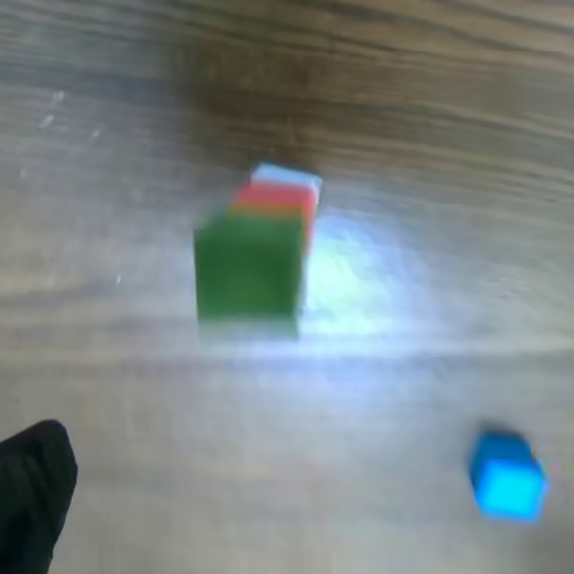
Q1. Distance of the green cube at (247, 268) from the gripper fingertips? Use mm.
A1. 51 millimetres

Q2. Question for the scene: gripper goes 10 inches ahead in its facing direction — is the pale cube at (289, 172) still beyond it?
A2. no

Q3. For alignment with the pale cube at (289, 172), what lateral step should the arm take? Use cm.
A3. left by 1.8 centimetres

